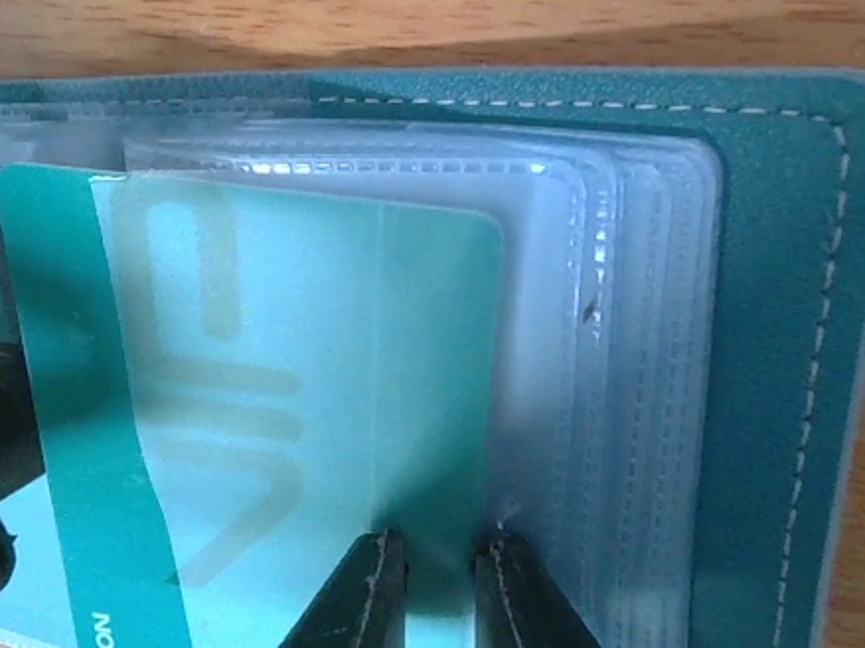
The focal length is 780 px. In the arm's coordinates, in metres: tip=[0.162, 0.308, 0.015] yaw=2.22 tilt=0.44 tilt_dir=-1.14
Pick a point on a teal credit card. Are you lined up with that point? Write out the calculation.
Teal credit card: pixel (259, 362)
Where the gripper would land: (441, 573)
Offset right in the image ≈ -0.020 m
Offset up in the image ≈ 0.028 m
Image right, in the arm's axes = (cos(yaw), sin(yaw)) = (cos(2.22), sin(2.22)) = (-0.605, 0.797)
Image up, in the arm's axes = (-sin(yaw), cos(yaw)) = (-0.797, -0.605)
Move = offset right × image right + offset up × image up = -0.020 × (-0.605, 0.797) + 0.028 × (-0.797, -0.605) = (-0.010, -0.033) m
Target = tip + move = (0.162, 0.308) + (-0.010, -0.033) = (0.152, 0.275) m
Length of the move = √((-0.010)² + (-0.033)²) = 0.034 m
Lined up (within 0.02 m)? 0.034 ≥ 0.02, so no
